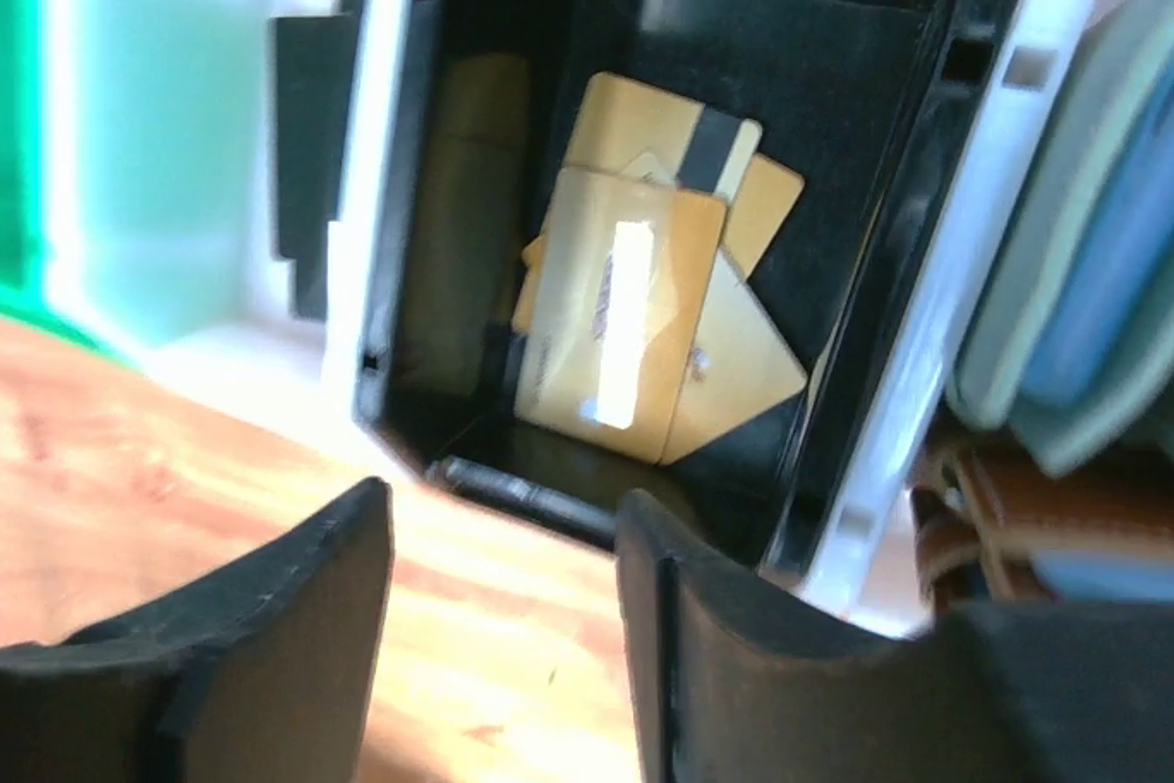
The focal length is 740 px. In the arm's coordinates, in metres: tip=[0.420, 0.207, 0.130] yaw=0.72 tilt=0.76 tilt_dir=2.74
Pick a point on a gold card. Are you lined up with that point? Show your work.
Gold card: at (637, 230)
Spot straight below the gripper: (637, 403)
Gap right in the image ~ 0.001 m
Gap up in the image ~ 0.055 m
Image right, in the arm's axes = (cos(yaw), sin(yaw)) = (cos(0.72), sin(0.72)) = (0.752, 0.659)
Image up, in the arm's axes = (-sin(yaw), cos(yaw)) = (-0.659, 0.752)
Move = gap right * image right + gap up * image up = 0.001 * (0.752, 0.659) + 0.055 * (-0.659, 0.752) = (-0.035, 0.042) m
New position = tip + move = (0.420, 0.207) + (-0.035, 0.042) = (0.385, 0.249) m
Distance to move = sqrt((-0.035)**2 + 0.042**2) = 0.055 m
Lined up (within 0.02 m)? 0.055 >= 0.02, so no
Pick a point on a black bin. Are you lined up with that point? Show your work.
Black bin: at (855, 76)
Spot straight below the gripper: (637, 403)
Gap right in the image ~ 0.060 m
Gap up in the image ~ 0.094 m
Image right, in the arm's axes = (cos(yaw), sin(yaw)) = (cos(0.72), sin(0.72)) = (0.752, 0.659)
Image up, in the arm's axes = (-sin(yaw), cos(yaw)) = (-0.659, 0.752)
Move = gap right * image right + gap up * image up = 0.060 * (0.752, 0.659) + 0.094 * (-0.659, 0.752) = (-0.017, 0.110) m
New position = tip + move = (0.420, 0.207) + (-0.017, 0.110) = (0.403, 0.317) m
Distance to move = sqrt((-0.017)**2 + 0.110**2) = 0.111 m
Lined up (within 0.02 m)? 0.111 >= 0.02, so no
